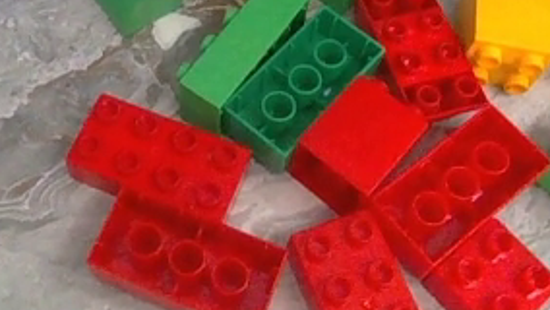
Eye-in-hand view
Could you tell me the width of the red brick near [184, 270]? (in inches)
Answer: 1.3 inches
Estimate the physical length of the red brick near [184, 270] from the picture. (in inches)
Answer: 2.5 inches
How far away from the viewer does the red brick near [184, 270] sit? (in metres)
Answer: 0.271 metres
